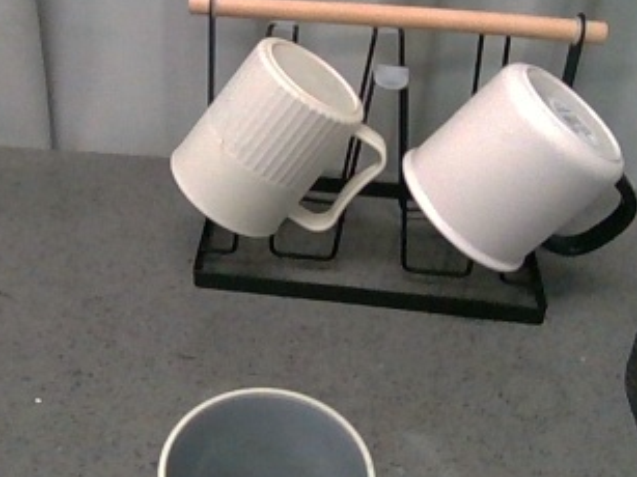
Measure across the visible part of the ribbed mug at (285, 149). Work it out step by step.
Real span ~ 11.4 cm
Endpoints: (222, 228), (342, 79)
Span in pixels = sqrt((342 - 222)**2 + (228 - 79)**2) = 191 px
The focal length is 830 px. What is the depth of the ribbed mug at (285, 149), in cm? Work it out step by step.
Distance = focal length * real span / span in pixels = 830 * 11.4 / 191 = 49.5 cm
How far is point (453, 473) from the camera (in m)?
0.421
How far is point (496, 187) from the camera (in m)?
0.448
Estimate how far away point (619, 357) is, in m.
0.493
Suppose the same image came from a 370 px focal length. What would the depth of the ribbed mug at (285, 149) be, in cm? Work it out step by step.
Distance = focal length * real span / span in pixels = 370 * 11.4 / 191 = 22.1 cm
